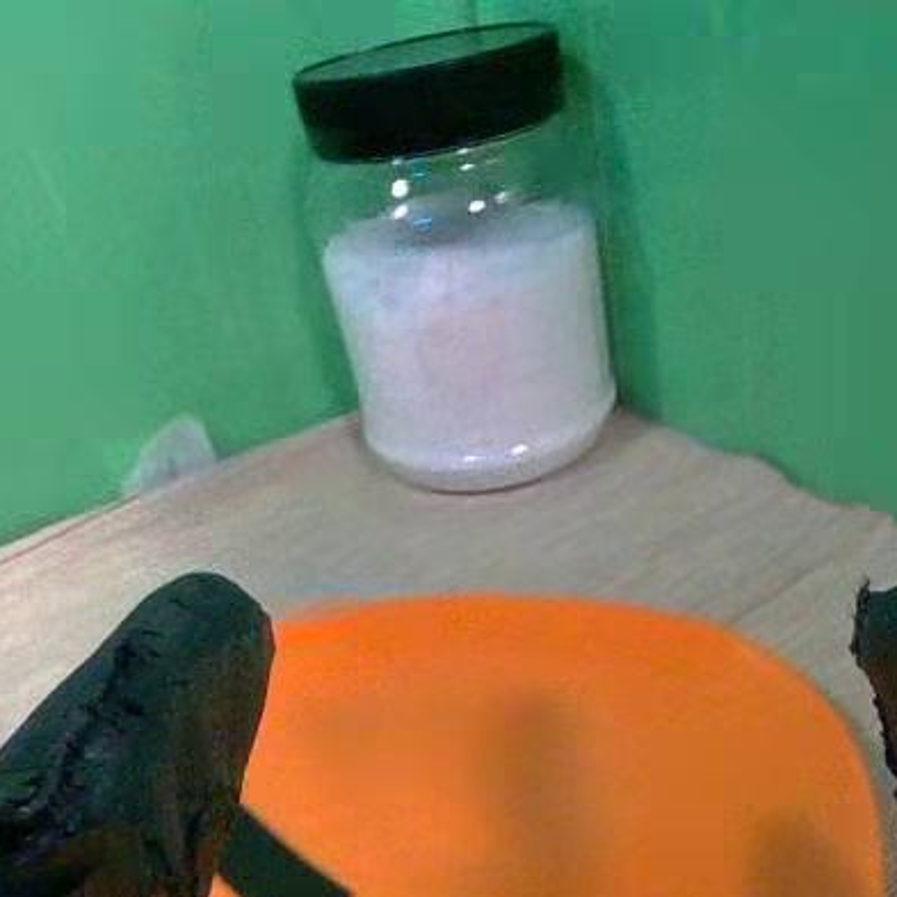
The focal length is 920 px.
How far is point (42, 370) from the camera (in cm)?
37.5
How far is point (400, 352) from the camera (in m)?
0.350
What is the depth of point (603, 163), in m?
0.356
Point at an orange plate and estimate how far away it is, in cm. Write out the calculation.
Location: (592, 820)
Endpoints: (293, 846), (877, 846)
Size in pixels = 877 - 293 = 584 px
Real size ≈ 14.1 cm
Depth = focal length * real size / size in pixels = 920 * 14.1 / 584 = 22.2 cm
